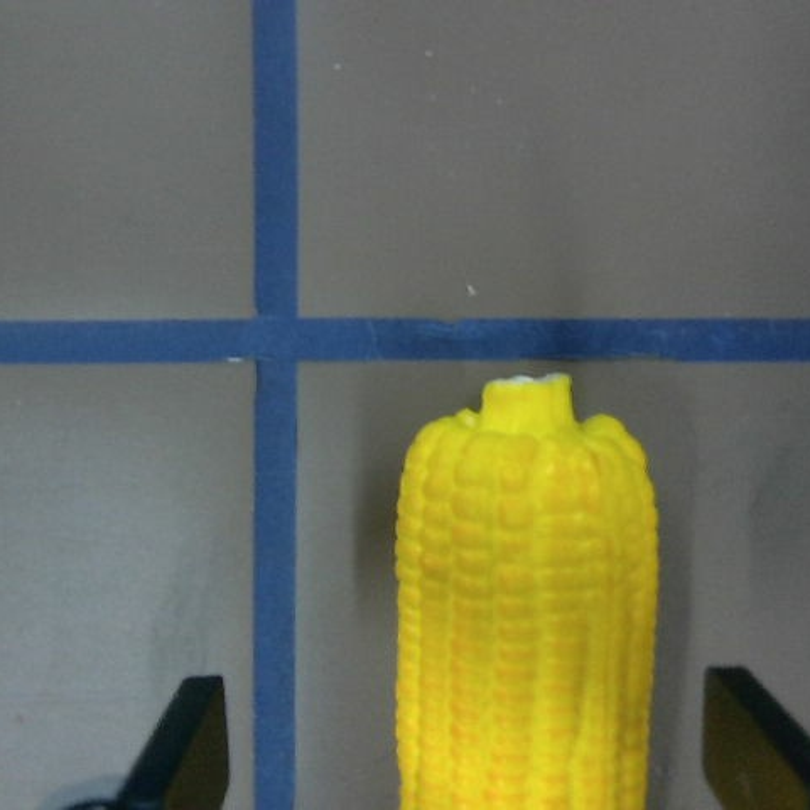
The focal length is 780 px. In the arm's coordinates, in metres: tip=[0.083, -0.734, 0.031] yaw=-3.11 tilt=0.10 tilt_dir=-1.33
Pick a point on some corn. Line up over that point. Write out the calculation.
Corn: at (527, 544)
Spot straight below the gripper: (460, 690)
Gap right in the picture ≈ 0.012 m
Gap up in the picture ≈ 0.034 m
Picture right, in the arm's axes = (cos(yaw), sin(yaw)) = (cos(-3.11), sin(-3.11)) = (-1.000, -0.032)
Picture up, in the arm's axes = (-sin(yaw), cos(yaw)) = (0.032, -1.000)
Move = gap right × picture right + gap up × picture up = 0.012 × (-1.000, -0.032) + 0.034 × (0.032, -1.000) = (-0.011, -0.034) m
Goal = tip + move = (0.083, -0.734) + (-0.011, -0.034) = (0.072, -0.768) m
Length of the move = √((-0.011)² + (-0.034)²) = 0.036 m
Lined up to begin with (within 0.02 m)? 0.036 ≥ 0.02, so no
